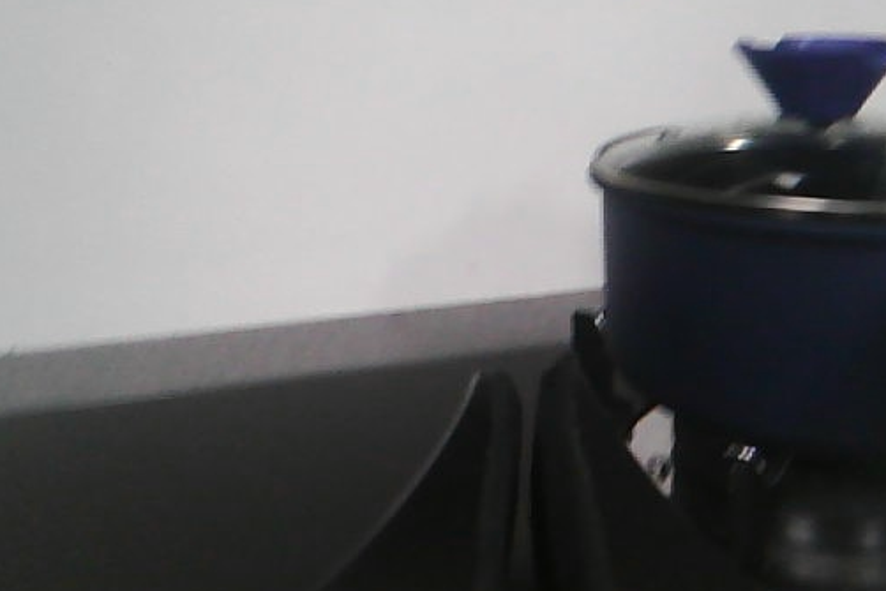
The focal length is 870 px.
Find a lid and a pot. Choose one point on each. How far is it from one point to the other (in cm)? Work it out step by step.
Lid: at (800, 66), depth ≈ 30.3 cm
Pot: at (835, 283), depth ≈ 26.1 cm
Gap in the image plane ≈ 7.1 cm
Depth gap = 30.3 − 26.1 = 4.2 cm
Total distance = √(gap in the image plane² + depth gap²) = √(7.1² + 4.2²) = 8.2 cm
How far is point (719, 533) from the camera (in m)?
0.318
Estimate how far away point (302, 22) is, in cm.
53.0
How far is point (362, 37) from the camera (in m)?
0.541
